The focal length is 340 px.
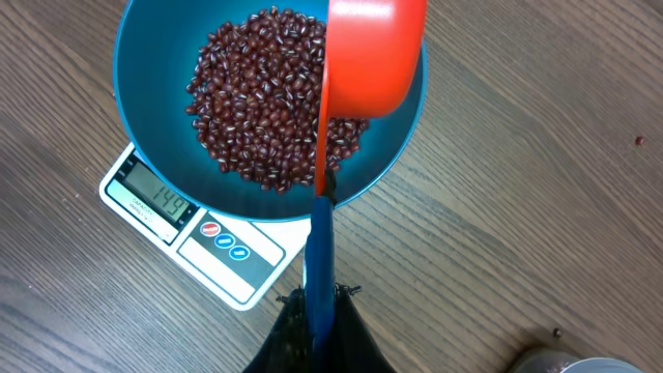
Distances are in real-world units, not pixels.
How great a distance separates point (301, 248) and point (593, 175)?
25.4 cm

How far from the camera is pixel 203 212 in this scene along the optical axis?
0.255m

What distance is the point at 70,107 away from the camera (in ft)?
0.896

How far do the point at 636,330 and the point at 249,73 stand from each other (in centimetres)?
37.1

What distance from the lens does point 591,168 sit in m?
0.285

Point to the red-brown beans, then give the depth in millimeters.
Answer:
[260, 104], 219 millimeters

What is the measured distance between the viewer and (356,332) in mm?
67

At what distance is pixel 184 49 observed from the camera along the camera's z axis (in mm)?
219

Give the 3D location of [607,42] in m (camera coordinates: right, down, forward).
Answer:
(0.243, -0.124, 0.291)

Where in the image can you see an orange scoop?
(373, 52)

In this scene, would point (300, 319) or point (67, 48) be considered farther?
point (67, 48)

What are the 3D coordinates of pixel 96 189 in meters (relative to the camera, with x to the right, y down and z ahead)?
(-0.188, 0.003, 0.271)

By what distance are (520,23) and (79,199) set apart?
399 mm

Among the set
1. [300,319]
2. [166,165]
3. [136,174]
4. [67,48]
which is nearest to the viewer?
[300,319]

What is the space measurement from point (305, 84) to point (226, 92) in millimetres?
52

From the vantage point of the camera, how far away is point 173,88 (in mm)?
212

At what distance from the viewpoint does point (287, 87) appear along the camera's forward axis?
22.0 centimetres

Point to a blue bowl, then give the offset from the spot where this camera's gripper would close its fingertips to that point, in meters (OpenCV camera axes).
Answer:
(146, 115), offset (-0.102, -0.074, 0.093)

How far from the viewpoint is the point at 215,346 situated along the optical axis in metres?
0.268

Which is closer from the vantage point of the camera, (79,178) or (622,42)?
(79,178)
